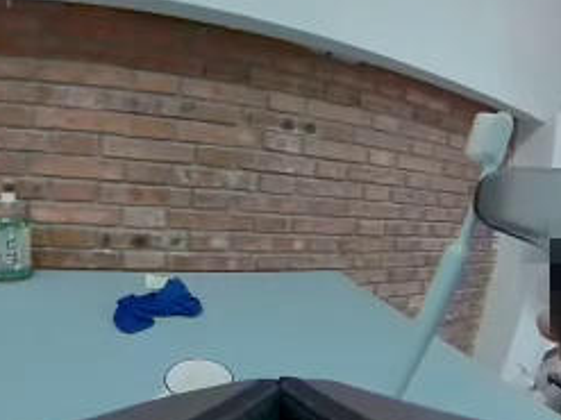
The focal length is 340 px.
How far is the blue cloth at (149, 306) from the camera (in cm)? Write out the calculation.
True span: about 16.2 cm
Edge pixels: (115, 316), (191, 295)
Apparent span = sqrt((191 - 115)^2 + (316 - 295)^2) = 79 px
Depth = focal length * true span / apparent span = 340 * 16.2 / 79 = 69.7 cm
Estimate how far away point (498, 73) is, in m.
1.089
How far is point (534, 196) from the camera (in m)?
0.117
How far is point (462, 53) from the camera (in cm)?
100.8
